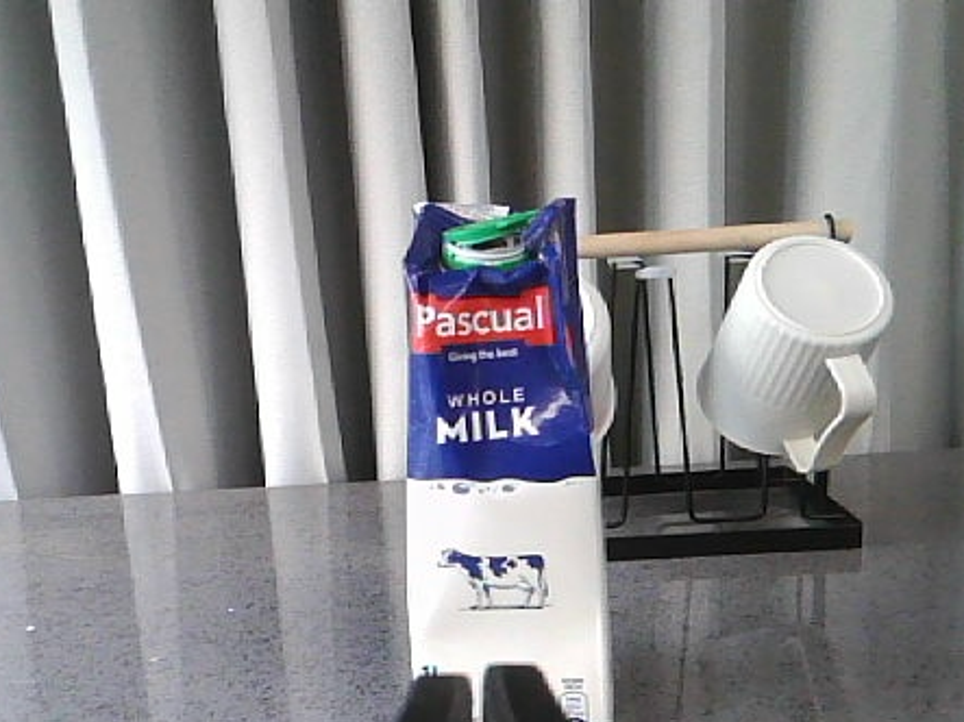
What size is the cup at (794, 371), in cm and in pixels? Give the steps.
Real span ≈ 11.8 cm
Opposite edges: (760, 450), (849, 247)
Apparent span = √((849 - 760)² + (450 - 247)²) = 222 px
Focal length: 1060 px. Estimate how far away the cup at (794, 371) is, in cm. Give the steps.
Depth = focal length · real span / apparent span = 1060 · 11.8 / 222 = 56.3 cm
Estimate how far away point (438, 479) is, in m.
0.37
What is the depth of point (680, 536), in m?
0.60
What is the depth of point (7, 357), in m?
0.77
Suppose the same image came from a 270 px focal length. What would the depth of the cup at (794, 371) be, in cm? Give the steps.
Depth = focal length · real span / apparent span = 270 · 11.8 / 222 = 14.4 cm
